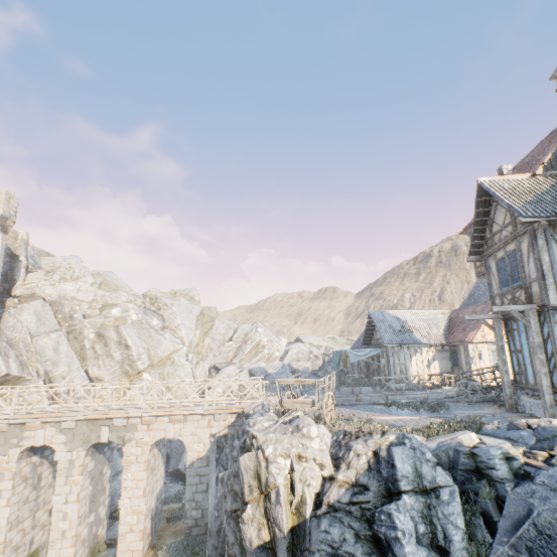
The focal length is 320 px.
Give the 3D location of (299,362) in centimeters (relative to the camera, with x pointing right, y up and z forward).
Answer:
(258, -1011, 3811)

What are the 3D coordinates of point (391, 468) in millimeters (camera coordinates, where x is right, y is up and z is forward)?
(2592, -4380, 7147)

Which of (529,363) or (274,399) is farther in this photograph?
(274,399)

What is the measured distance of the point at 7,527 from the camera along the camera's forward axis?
14.7 metres

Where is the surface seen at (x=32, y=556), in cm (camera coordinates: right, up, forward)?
(-1258, -1431, 1634)

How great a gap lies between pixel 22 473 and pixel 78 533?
400 centimetres

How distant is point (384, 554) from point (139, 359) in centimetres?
3078

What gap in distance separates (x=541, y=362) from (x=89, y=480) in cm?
2083

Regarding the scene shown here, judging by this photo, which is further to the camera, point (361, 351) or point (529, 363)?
point (361, 351)

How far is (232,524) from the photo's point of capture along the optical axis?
9.73 metres

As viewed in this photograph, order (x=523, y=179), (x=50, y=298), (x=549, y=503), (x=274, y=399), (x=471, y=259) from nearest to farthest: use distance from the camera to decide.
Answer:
1. (x=549, y=503)
2. (x=523, y=179)
3. (x=471, y=259)
4. (x=274, y=399)
5. (x=50, y=298)

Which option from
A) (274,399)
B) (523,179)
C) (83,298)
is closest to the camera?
(523,179)

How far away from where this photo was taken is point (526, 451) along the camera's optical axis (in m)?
7.15

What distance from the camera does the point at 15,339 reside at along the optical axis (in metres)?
26.0

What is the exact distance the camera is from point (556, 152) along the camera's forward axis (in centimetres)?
1423

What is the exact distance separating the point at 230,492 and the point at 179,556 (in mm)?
7112

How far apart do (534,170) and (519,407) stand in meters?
10.3

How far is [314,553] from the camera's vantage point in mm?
6548

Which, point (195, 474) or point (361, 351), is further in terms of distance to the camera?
point (361, 351)

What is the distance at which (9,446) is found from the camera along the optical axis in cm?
1544

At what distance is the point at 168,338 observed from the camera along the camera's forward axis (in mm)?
35582

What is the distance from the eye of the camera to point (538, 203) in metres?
11.8

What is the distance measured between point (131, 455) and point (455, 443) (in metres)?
15.0
